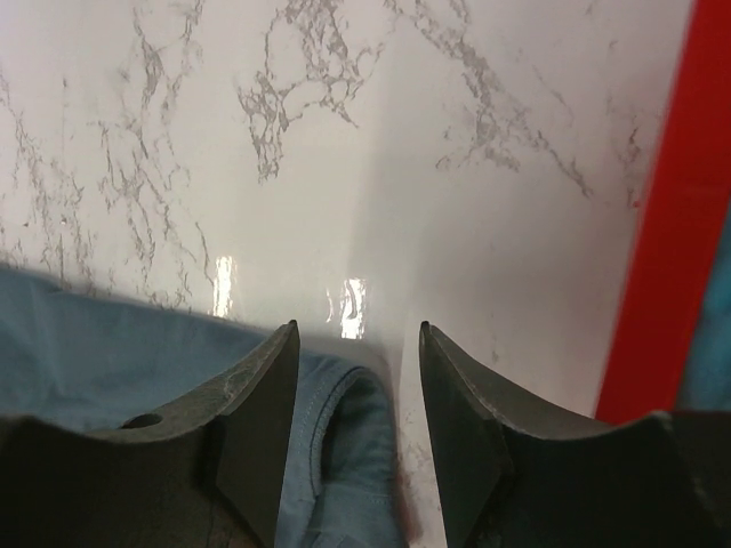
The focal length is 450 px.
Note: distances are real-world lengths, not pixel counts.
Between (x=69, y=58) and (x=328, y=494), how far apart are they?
0.289m

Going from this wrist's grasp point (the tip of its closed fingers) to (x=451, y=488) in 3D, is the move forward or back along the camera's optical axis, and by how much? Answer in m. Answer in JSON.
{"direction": "back", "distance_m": 0.049}

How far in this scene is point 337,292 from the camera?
209 mm

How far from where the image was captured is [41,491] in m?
0.037

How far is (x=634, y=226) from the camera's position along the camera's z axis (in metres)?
0.161

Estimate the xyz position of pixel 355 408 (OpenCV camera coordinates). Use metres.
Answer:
(-0.003, 0.061, 0.204)

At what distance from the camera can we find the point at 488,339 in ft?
0.604

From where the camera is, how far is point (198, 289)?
0.789ft

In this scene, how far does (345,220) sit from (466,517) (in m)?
0.141

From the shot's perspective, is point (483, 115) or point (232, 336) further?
point (232, 336)

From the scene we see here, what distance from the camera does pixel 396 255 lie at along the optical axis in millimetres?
196

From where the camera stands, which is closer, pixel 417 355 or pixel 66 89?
pixel 417 355

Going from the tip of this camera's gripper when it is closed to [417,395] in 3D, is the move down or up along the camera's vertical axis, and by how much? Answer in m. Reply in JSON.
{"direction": "down", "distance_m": 0.033}

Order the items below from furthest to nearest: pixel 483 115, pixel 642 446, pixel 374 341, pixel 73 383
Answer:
1. pixel 73 383
2. pixel 374 341
3. pixel 483 115
4. pixel 642 446

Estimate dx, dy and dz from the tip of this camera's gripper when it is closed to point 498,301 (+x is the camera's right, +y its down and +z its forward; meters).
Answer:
(0.057, -0.010, 0.032)

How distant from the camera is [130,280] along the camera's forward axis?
259mm

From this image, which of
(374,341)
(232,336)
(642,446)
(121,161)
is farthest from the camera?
(121,161)

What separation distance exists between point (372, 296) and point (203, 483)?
0.470ft

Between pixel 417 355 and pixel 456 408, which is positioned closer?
pixel 456 408

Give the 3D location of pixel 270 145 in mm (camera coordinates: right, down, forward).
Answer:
(-45, -63, 216)

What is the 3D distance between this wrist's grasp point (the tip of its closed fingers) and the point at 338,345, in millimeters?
64

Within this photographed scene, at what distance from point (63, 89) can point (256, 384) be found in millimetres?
274

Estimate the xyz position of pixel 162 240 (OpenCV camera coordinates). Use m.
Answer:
(-0.112, -0.019, 0.248)

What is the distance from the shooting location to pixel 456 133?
0.598 feet

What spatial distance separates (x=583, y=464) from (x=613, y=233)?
142 mm

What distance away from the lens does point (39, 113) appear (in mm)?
279

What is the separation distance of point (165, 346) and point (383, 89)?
177 mm
